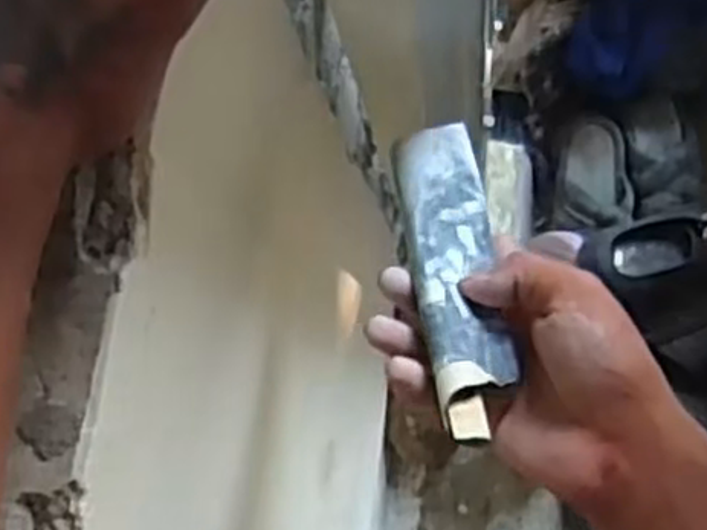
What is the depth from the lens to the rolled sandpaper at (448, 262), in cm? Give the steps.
Edge pixels: (423, 129), (488, 443)
Actual size parallel to the image plane: about 14.6 cm
Apparent size = sqrt((488 - 423)^2 + (443 - 129)^2) = 321 px
Focal length: about 1070 px
Distance from the camera = focal length * actual size / apparent size = 1070 * 14.6 / 321 = 48.7 cm
